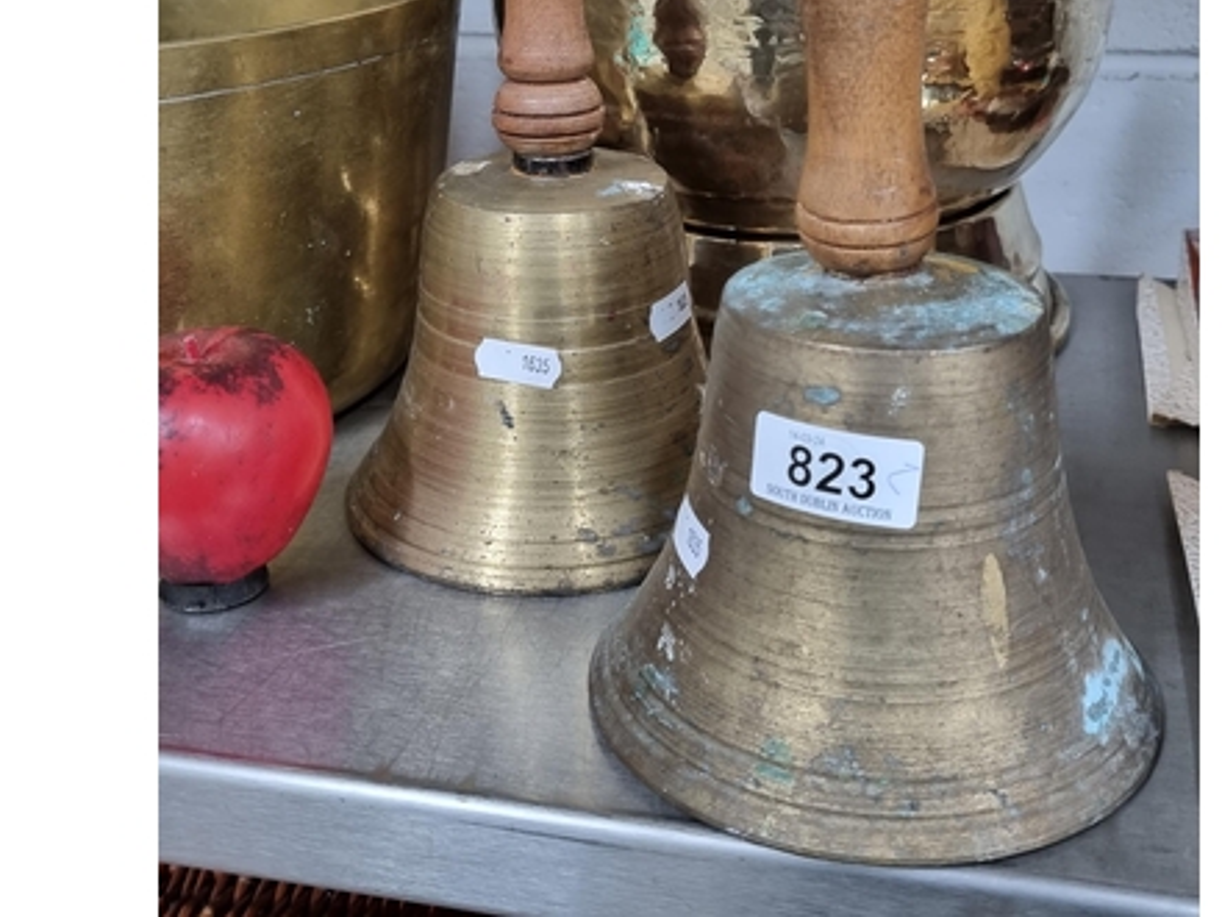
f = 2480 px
<question>Okay, and how long is the red ceramic pomegranate?
(1) 3.5 centimetres
(2) 7.4 centimetres</question>
<answer>2</answer>
<question>Guess how far the brass bowl is from the lens.
(1) 72.2 centimetres
(2) 46.5 centimetres</question>
<answer>1</answer>
<question>In the actual world, the red ceramic pomegranate near 234,459 is how far from the brass bowl near 298,131?
(1) 12.1 centimetres
(2) 22.9 centimetres</question>
<answer>1</answer>
